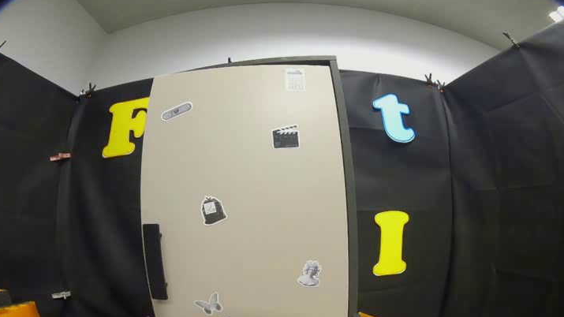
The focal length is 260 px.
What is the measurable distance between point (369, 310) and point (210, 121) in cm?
102.5

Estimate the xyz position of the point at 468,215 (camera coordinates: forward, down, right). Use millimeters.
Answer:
(824, 226, 781)

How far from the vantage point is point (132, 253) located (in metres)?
0.74

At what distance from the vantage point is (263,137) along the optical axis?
41.2 centimetres

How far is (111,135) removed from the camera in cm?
83.0

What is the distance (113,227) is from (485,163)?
143.9 cm

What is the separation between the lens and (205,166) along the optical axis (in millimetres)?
389

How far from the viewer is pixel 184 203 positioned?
37.0cm

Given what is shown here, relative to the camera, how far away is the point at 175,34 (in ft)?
3.69

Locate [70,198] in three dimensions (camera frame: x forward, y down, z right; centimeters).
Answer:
(70.9, 11.9, -81.0)

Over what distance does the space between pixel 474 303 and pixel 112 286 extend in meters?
1.45

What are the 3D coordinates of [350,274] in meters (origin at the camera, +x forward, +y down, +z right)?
(0.363, 0.212, 0.115)

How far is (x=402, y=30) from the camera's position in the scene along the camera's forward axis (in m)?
1.24

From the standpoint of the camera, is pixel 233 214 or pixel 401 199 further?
pixel 401 199

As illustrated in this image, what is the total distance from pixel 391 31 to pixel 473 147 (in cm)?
90.1

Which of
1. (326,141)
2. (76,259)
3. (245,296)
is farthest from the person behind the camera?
(76,259)

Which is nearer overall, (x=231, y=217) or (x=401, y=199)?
(x=231, y=217)

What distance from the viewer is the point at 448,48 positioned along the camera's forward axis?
48.40 inches

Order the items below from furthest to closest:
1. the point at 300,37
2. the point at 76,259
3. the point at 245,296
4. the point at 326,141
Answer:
1. the point at 300,37
2. the point at 76,259
3. the point at 326,141
4. the point at 245,296

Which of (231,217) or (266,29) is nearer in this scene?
(231,217)

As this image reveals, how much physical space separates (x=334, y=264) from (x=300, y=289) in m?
0.07

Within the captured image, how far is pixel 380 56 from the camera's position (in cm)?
117.3

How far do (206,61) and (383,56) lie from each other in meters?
0.89
